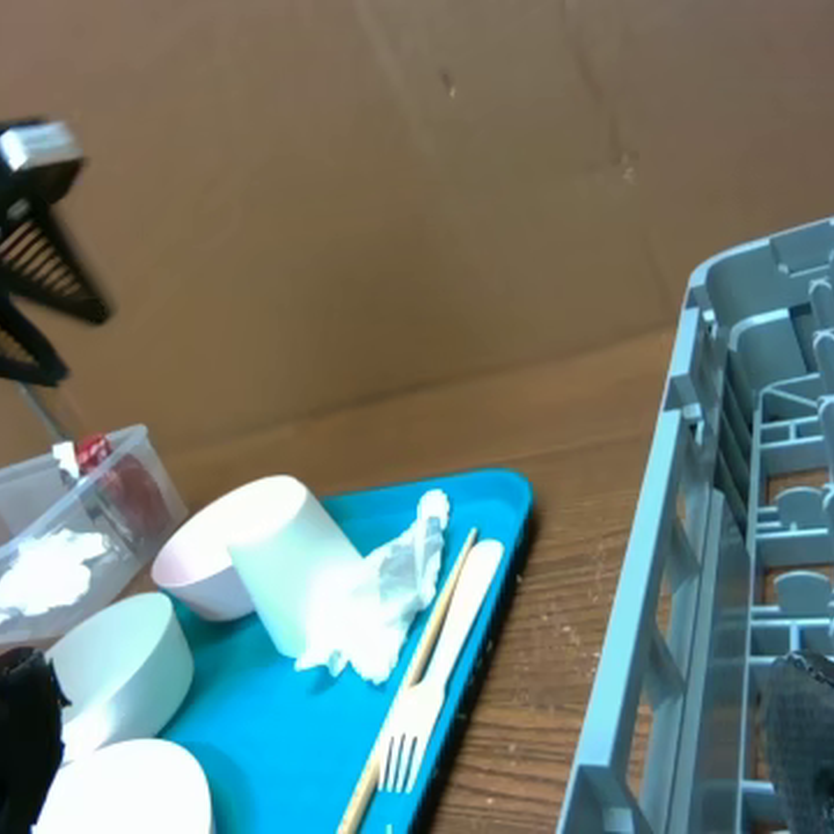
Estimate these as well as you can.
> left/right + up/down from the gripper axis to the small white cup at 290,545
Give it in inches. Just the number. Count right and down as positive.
-2.7, 6.7
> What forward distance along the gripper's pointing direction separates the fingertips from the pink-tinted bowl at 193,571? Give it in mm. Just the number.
341
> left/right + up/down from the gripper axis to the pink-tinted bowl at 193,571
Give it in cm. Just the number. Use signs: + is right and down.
-14.8, 23.3
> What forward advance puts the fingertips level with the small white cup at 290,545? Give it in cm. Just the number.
28.1
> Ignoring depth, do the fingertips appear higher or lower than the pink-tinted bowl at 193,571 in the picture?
lower
